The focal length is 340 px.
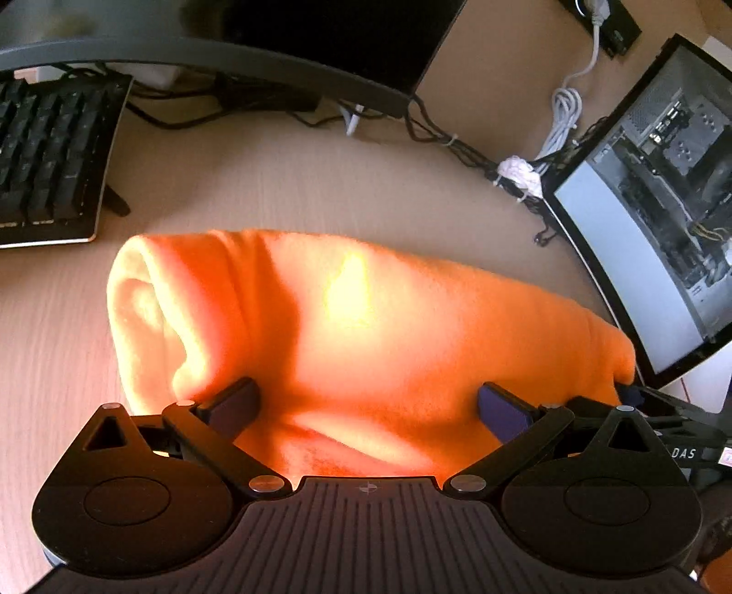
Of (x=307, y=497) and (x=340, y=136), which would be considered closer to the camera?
(x=307, y=497)

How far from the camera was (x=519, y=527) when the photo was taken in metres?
0.047

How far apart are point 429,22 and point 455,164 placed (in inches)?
11.09

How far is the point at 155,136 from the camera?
212 millimetres

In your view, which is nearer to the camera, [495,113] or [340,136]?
[340,136]

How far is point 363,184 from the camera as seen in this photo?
293mm

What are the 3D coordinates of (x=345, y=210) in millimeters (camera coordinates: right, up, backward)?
(-16, 73, -260)

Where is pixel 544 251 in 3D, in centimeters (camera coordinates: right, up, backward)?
(23.2, 7.0, -40.5)

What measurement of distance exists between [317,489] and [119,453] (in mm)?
48

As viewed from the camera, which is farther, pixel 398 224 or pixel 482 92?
pixel 482 92

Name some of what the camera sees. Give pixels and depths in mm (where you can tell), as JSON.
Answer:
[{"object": "black keyboard", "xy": [46, 160]}, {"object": "beige desk", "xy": [297, 183], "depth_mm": 254}, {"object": "glass-sided computer case", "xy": [663, 205]}, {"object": "orange garment", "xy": [367, 316]}]

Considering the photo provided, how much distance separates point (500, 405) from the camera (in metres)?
0.116

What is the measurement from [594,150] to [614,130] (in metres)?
0.048

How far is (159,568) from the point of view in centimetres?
3.4

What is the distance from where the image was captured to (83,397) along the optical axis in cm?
11.0

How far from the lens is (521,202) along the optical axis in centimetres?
45.6

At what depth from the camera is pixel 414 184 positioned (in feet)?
1.098

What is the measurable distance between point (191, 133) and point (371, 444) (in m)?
0.264
